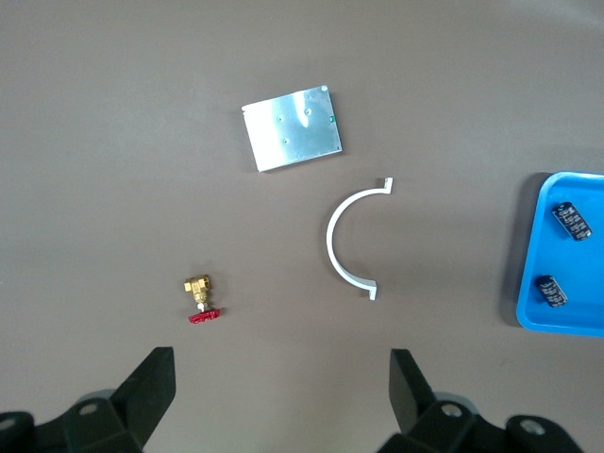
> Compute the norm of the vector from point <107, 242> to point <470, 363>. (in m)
0.663 m
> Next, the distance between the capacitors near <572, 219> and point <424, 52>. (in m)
0.353 m
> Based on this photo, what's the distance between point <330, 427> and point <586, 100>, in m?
0.697 m
